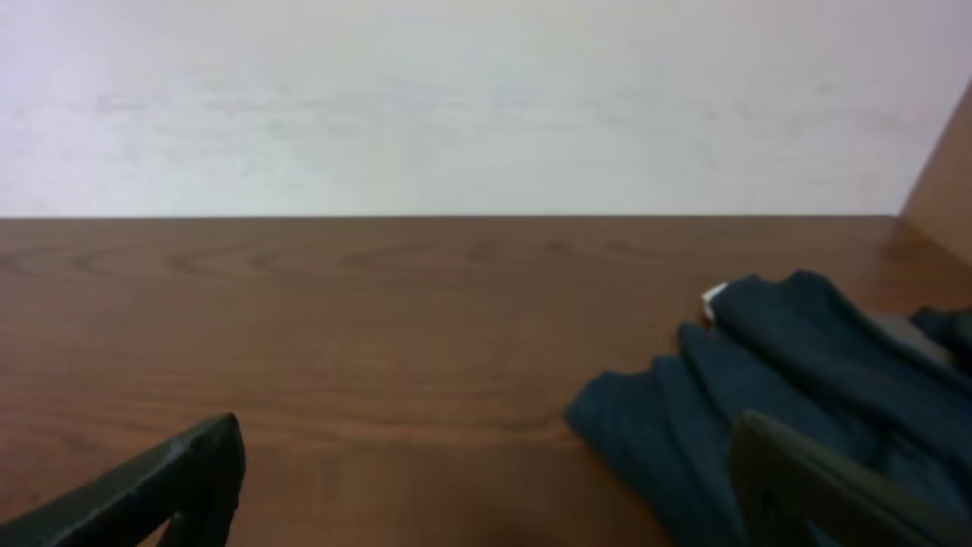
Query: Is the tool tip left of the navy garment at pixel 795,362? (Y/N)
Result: Y.
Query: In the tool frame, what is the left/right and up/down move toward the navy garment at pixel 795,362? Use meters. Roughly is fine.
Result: Right by 0.22 meters, down by 0.13 meters.
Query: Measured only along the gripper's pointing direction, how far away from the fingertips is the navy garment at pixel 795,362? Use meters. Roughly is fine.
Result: 0.22 meters.
